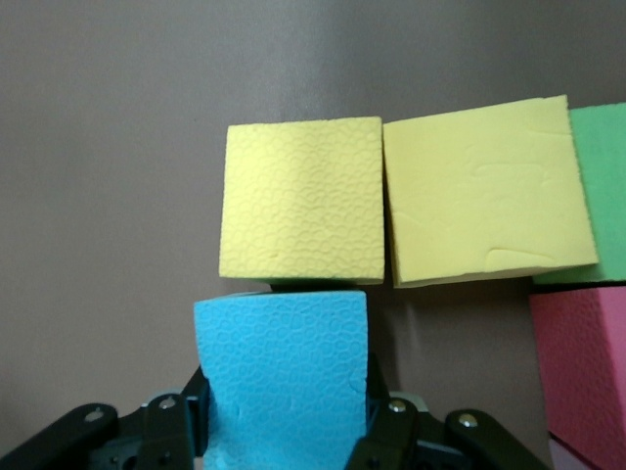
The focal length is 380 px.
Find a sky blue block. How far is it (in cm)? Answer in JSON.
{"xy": [284, 356], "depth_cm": 12.7}
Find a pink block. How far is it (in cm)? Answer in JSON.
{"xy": [579, 323], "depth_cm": 13.1}
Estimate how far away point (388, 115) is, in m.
0.202
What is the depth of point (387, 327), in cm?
18.4
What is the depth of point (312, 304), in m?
0.128
